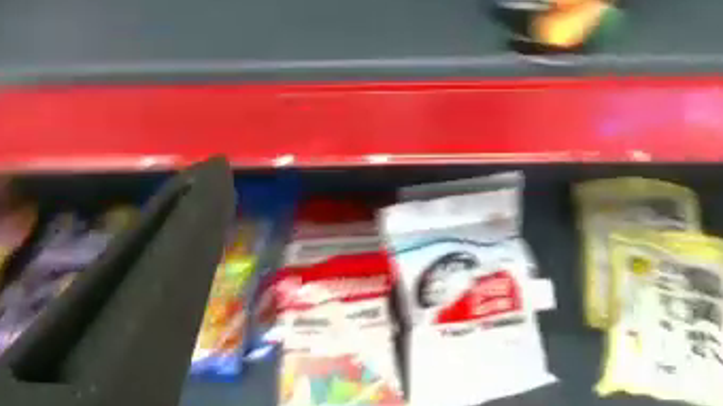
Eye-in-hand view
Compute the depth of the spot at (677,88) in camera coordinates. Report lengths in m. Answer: 0.305 m
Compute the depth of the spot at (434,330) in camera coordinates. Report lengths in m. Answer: 0.682 m
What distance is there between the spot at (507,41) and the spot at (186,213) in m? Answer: 0.237 m
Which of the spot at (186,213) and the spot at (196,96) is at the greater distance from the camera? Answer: the spot at (196,96)
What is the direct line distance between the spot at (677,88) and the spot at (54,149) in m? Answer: 0.292 m
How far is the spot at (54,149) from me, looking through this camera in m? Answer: 0.348 m
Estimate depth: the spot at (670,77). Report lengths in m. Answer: 0.307 m
